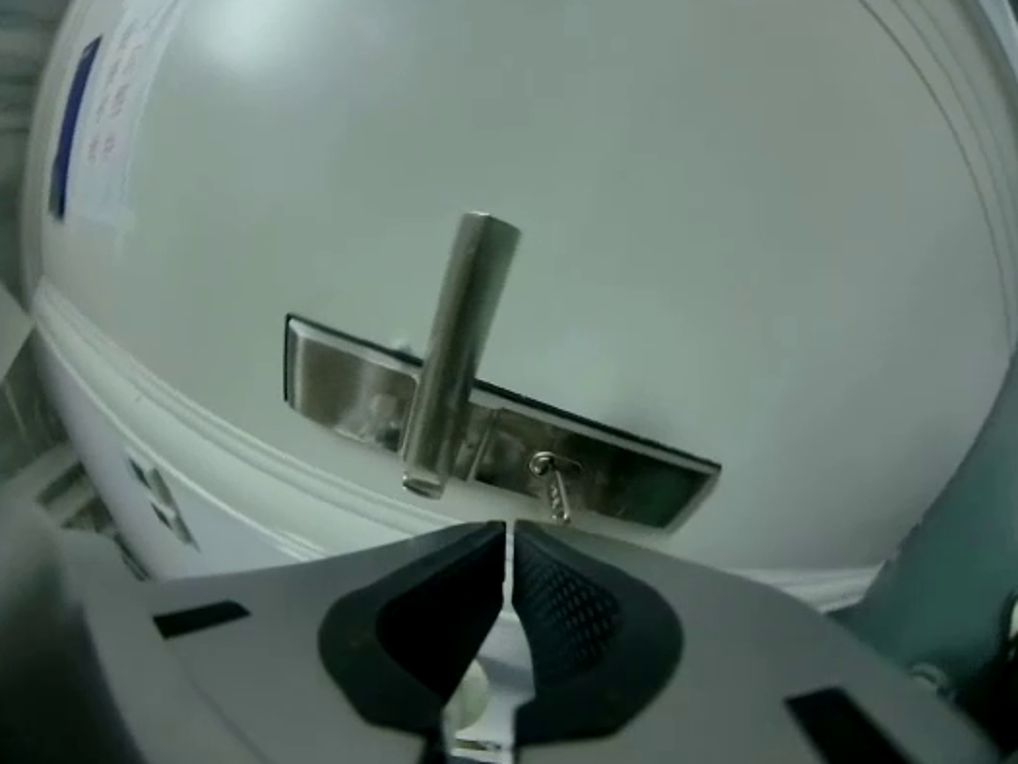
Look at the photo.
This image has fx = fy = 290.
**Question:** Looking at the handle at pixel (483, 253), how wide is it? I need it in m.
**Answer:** 0.018

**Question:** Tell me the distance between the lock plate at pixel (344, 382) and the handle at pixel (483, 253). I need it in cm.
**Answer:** 14.0

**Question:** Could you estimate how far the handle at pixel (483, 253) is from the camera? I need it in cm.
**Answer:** 8.6

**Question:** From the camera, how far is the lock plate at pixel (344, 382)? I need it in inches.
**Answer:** 6.9

